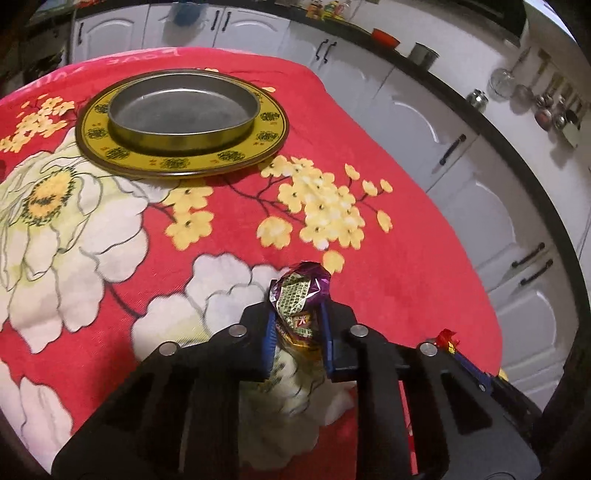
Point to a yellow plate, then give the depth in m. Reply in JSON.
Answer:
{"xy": [273, 126], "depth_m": 0.187}

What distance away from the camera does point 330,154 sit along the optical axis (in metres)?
0.201

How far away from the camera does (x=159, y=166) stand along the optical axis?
118 mm

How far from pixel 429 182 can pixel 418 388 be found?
2.429 feet

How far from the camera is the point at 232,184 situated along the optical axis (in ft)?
0.464

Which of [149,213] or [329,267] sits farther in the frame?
[329,267]

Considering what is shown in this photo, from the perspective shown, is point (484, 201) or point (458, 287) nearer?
point (458, 287)

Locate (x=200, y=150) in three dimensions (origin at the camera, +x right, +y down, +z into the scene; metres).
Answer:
(-0.065, -0.058, 0.139)

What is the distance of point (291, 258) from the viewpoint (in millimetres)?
131

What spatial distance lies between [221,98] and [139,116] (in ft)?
0.290

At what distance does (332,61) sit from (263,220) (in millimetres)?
1059

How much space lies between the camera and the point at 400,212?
196 mm

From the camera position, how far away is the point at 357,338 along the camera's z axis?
0.072m

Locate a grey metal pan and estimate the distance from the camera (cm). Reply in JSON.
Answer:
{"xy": [181, 111], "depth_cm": 16.6}

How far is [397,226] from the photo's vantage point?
0.184 meters

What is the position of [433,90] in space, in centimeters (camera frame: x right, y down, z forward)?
(44.1, -46.2, 51.6)

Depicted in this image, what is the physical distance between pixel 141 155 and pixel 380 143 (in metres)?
0.820

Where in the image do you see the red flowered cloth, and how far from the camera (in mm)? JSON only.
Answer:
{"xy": [369, 148], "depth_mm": 251}

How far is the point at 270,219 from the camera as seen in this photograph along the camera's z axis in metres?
0.140

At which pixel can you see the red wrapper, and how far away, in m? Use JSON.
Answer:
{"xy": [447, 338], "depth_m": 0.109}

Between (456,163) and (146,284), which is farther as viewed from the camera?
(456,163)

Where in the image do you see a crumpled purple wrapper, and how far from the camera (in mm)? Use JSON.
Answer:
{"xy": [299, 292], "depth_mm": 93}
